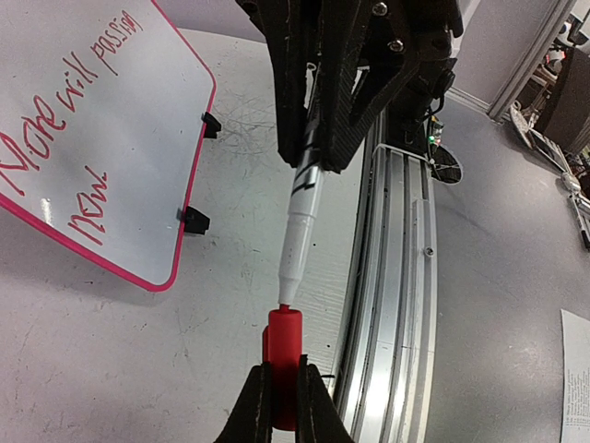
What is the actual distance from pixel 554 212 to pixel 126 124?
2.354ft

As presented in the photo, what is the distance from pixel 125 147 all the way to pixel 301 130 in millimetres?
212

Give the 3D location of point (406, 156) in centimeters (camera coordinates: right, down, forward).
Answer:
(18.4, -9.1, 45.6)

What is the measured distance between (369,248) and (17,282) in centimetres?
40.4

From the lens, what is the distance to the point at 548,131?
2.525 ft

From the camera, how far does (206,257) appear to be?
0.32 meters

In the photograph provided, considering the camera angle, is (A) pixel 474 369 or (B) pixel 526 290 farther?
(B) pixel 526 290

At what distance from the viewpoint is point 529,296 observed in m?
0.35

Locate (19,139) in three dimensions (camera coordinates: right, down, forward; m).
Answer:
(-0.182, -0.052, 0.156)

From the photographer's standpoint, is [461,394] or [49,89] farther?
[461,394]

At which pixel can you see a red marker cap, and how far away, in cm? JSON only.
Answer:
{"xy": [283, 351], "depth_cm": 9.1}

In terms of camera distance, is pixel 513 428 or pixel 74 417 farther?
pixel 513 428

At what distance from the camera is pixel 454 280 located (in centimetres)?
34.3

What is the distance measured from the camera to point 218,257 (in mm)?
321

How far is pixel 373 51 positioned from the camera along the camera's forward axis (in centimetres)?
12.1

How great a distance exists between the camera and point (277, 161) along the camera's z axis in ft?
1.36

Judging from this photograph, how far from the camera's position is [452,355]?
289mm

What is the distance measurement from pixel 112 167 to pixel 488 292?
44.3 centimetres
